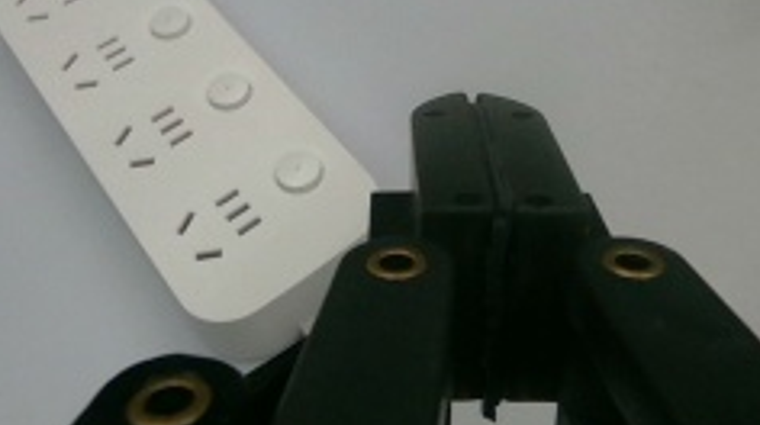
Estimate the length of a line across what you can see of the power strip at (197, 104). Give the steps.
Real size ~ 6.7 cm
Endpoints: (94, 173), (262, 61)
Size in pixels = sqrt((262 - 94)**2 + (173 - 61)**2) = 202 px
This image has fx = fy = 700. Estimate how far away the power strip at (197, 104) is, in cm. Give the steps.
Distance from the camera = focal length * real size / size in pixels = 700 * 6.7 / 202 = 23.2 cm
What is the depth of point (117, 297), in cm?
23.2
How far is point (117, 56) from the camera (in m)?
0.250
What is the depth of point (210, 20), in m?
0.259
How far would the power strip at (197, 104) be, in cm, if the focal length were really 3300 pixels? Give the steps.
Distance from the camera = focal length * real size / size in pixels = 3300 * 6.7 / 202 = 109.5 cm
